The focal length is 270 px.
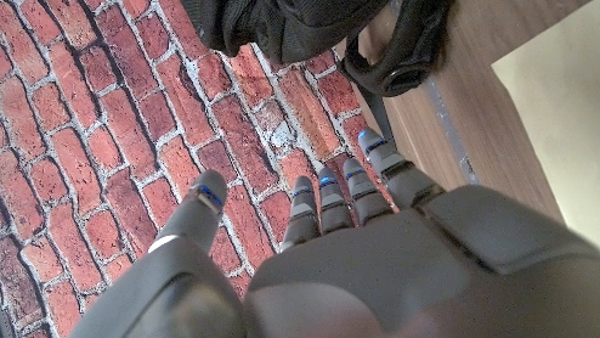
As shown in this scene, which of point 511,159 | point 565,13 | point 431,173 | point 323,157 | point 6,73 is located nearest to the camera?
point 565,13

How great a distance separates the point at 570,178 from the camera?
14.5 cm

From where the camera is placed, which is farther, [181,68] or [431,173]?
[181,68]

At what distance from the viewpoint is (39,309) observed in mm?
553

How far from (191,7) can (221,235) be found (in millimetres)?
394

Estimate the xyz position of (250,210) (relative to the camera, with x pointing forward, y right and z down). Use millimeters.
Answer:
(537, -98, 76)

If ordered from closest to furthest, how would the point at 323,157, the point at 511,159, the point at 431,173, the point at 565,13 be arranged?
the point at 565,13 < the point at 511,159 < the point at 431,173 < the point at 323,157

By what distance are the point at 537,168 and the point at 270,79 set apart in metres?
0.457

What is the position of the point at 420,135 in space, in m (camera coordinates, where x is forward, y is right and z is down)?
(0.303, 0.135, -0.035)

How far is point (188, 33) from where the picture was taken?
548 mm

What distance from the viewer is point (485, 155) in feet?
0.681

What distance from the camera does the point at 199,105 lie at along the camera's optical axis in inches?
21.57

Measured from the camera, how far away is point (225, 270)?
53.9 centimetres

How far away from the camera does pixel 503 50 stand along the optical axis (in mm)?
154

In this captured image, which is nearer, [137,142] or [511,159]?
[511,159]

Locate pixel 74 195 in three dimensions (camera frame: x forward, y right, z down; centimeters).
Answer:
(56.4, -47.6, 5.0)

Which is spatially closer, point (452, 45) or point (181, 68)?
point (452, 45)

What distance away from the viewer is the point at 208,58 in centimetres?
55.1

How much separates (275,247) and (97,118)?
1.478 ft

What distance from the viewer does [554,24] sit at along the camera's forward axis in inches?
4.80

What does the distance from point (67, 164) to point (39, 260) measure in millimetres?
190

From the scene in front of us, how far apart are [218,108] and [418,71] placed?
1.388 feet

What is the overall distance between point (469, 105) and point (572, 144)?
7.4 centimetres
